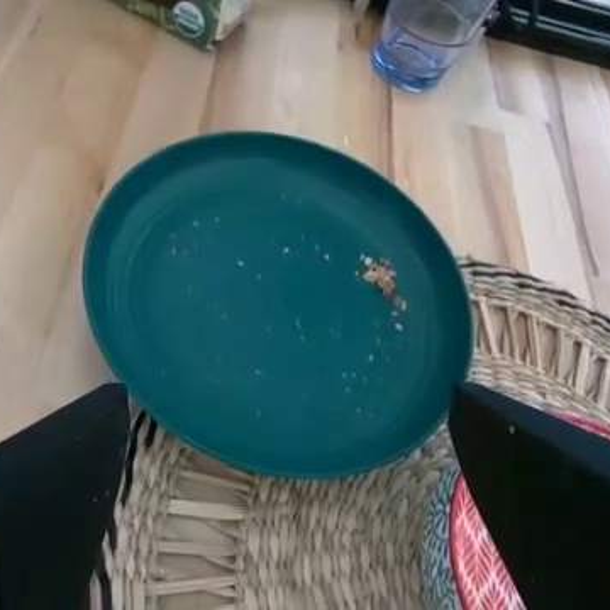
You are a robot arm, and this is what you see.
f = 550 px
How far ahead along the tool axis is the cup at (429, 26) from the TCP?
Approximately 34.6 centimetres
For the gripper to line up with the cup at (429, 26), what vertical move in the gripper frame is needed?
10.9 centimetres up
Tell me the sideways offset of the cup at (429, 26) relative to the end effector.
12.3 centimetres to the right
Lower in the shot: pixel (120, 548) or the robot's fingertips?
Pixel (120, 548)
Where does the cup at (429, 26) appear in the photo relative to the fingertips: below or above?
Above
